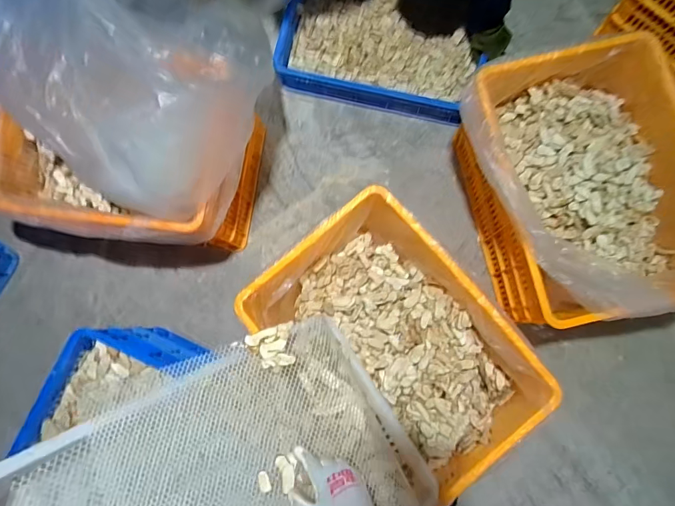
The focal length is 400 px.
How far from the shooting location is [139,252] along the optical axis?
1254 millimetres

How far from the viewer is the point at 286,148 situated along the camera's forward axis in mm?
1220

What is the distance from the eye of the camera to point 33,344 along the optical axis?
1243mm

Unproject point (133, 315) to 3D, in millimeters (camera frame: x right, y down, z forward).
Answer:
(-592, 182, 1198)

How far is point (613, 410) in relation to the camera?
0.949 meters

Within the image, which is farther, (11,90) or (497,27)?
(497,27)

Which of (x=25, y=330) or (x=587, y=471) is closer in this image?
(x=587, y=471)

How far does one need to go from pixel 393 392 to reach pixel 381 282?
24.7 cm

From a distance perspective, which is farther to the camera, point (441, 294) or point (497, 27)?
point (497, 27)

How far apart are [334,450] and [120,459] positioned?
305 millimetres

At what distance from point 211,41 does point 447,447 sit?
3.313 ft

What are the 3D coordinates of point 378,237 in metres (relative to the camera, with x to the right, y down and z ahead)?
(0.104, -0.038, 0.995)

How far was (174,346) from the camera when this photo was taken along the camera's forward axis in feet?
3.473

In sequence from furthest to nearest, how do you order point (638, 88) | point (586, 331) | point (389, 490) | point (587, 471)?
1. point (586, 331)
2. point (587, 471)
3. point (638, 88)
4. point (389, 490)

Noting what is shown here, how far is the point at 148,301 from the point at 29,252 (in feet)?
1.405

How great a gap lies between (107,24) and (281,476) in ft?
2.739

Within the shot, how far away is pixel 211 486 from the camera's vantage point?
580 mm

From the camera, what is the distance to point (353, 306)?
91.2cm

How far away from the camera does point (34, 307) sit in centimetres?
125.8

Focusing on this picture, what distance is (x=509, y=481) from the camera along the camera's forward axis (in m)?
1.008

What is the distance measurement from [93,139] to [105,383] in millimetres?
532

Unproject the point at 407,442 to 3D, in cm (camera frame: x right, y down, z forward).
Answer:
(13.5, 36.4, 74.5)

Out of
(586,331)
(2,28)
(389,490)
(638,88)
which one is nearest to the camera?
(389,490)
